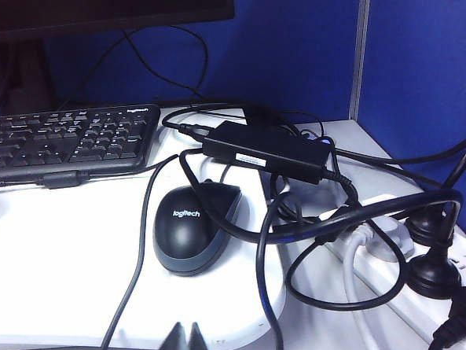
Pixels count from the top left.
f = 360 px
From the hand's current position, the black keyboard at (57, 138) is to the left.
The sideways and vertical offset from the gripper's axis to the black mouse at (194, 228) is 1.1 cm left and 7.0 cm down.
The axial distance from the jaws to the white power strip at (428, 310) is 10.5 cm.
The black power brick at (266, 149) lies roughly 28.5 cm from the fingertips.
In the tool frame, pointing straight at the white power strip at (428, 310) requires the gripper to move down.
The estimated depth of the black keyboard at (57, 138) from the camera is 43.1 cm.
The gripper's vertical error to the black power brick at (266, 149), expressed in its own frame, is 7.5 cm down.
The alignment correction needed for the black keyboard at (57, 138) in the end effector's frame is 19.2 cm left and 9.3 cm down.
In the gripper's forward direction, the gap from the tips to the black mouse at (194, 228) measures 13.1 cm.
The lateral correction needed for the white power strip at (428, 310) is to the right.
